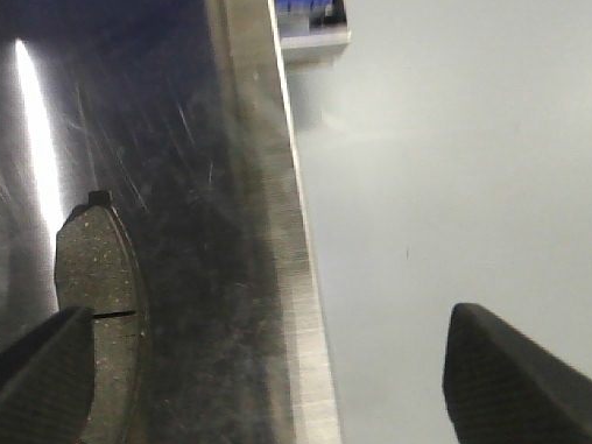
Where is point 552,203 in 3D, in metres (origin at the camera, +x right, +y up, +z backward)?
(0.442, 0.033, -1.019)

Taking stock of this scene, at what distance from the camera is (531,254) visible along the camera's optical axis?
1005mm

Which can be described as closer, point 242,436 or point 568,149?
point 242,436

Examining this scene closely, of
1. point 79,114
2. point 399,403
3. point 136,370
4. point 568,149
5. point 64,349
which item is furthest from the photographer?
point 568,149

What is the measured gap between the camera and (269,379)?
25.7cm

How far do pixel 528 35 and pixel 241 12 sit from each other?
916mm

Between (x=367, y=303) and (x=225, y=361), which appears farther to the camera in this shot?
(x=367, y=303)

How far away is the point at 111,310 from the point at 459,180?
0.86m

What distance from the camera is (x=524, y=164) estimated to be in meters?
1.03

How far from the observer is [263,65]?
0.914 ft

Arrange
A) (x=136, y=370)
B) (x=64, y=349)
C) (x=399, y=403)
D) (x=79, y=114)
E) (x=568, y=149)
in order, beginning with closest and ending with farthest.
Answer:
(x=64, y=349) → (x=136, y=370) → (x=79, y=114) → (x=399, y=403) → (x=568, y=149)

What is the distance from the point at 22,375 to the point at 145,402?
18.0cm

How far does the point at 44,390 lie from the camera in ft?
0.30

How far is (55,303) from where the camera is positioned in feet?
0.85

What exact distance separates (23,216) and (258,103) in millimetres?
121

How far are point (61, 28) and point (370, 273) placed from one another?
764mm

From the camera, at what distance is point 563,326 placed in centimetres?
100.3

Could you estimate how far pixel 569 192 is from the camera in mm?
1024

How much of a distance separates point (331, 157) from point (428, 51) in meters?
0.26

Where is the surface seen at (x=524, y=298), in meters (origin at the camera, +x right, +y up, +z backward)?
(0.385, -0.129, -0.998)

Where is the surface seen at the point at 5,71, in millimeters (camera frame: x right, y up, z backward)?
(-140, 72, -272)

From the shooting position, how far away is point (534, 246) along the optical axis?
3.298ft

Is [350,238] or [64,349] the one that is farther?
[350,238]
